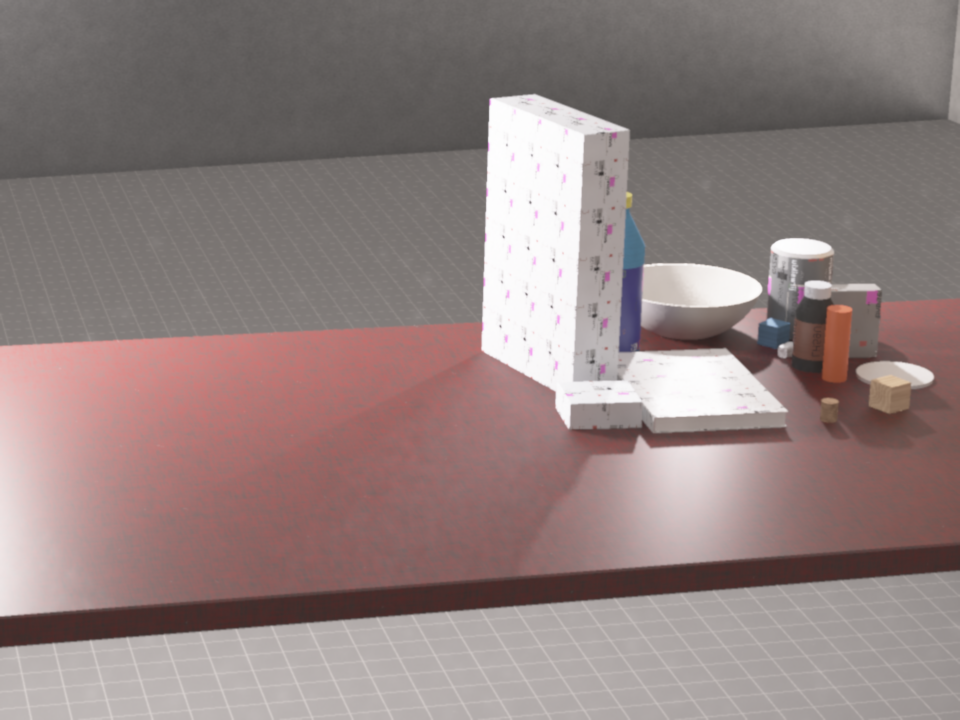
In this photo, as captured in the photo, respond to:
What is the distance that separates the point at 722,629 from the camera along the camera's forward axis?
3.719 m

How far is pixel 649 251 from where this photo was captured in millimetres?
5695

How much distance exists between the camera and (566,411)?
2.654 m

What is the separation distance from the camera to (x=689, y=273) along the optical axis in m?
3.060

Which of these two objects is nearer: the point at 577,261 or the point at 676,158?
the point at 577,261

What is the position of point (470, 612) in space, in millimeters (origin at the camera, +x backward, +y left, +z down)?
(-3749, 14, 380)

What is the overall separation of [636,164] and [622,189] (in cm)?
382.4

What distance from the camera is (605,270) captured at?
106.60 inches

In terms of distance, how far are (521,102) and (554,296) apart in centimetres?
22.6

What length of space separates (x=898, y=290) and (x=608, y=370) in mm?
2822

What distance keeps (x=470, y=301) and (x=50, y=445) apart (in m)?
2.768

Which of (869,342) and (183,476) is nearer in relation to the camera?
(183,476)

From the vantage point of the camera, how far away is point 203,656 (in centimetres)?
357.3

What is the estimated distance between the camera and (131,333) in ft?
16.386

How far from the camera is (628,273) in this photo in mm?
2820

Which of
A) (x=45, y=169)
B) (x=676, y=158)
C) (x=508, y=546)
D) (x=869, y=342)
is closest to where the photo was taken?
(x=508, y=546)

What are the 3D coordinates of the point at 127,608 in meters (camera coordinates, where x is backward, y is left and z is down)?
(-2.175, 0.308, 0.217)
